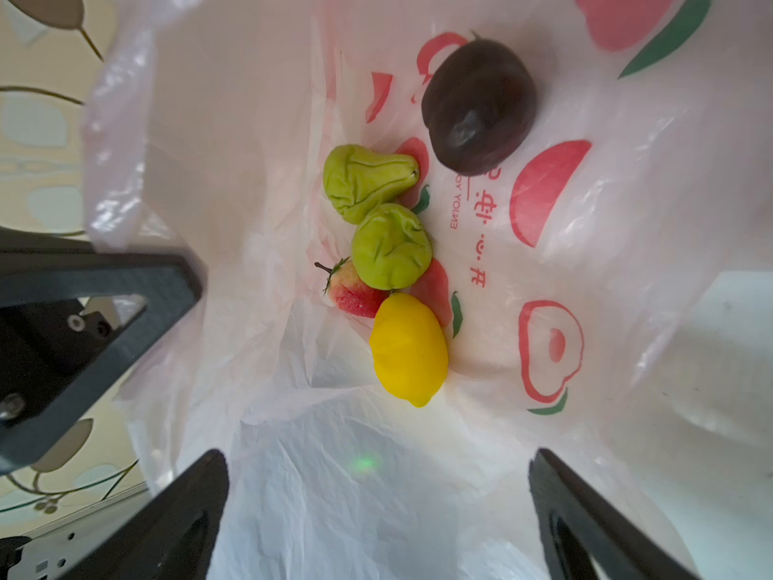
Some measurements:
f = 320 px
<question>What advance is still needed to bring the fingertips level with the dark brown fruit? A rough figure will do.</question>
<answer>approximately 13cm</answer>
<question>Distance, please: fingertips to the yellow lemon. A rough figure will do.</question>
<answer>approximately 16cm</answer>
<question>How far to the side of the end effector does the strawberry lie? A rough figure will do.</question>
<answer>left by 2cm</answer>
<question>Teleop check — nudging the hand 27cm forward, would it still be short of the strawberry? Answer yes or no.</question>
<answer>no</answer>
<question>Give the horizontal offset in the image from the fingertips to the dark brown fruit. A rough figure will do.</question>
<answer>right by 5cm</answer>
